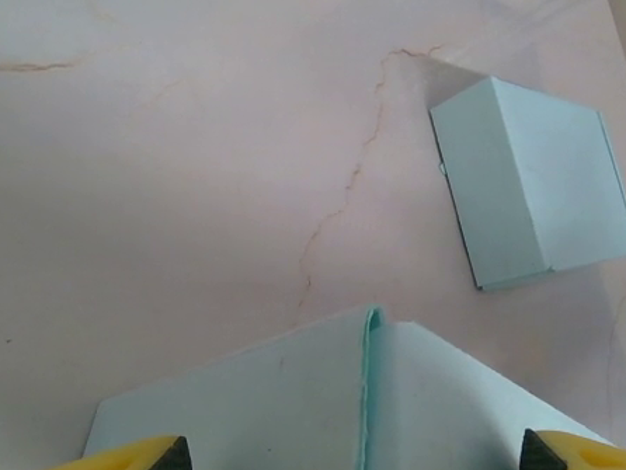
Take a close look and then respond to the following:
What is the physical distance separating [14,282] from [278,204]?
96mm

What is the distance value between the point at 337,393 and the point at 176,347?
0.097 m

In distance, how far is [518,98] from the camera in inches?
11.31

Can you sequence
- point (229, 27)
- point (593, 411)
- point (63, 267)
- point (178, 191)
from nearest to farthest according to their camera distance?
point (63, 267) < point (178, 191) < point (229, 27) < point (593, 411)

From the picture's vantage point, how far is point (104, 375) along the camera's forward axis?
0.154m

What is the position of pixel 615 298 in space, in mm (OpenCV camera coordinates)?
(235, 49, 413)

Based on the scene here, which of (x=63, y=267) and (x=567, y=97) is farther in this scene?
(x=567, y=97)

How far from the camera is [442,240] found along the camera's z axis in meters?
0.280

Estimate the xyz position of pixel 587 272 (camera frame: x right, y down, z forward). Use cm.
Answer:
(20.1, 2.8, 39.1)

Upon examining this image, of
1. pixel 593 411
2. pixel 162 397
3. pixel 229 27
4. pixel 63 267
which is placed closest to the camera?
pixel 162 397

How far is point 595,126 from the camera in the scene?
35.9cm

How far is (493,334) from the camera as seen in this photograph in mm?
287

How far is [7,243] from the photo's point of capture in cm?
14.8

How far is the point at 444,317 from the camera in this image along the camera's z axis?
0.263m

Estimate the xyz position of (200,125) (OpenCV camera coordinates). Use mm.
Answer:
(-40, -39, 200)

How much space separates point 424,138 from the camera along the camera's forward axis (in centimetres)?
29.4

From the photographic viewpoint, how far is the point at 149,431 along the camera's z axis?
0.403 feet

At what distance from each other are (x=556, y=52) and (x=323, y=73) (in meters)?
0.314

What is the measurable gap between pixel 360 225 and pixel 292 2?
105 mm

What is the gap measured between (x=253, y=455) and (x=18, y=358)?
82mm

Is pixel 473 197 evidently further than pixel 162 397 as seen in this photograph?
Yes

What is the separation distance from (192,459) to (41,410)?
60 mm

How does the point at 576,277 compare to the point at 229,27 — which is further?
the point at 576,277
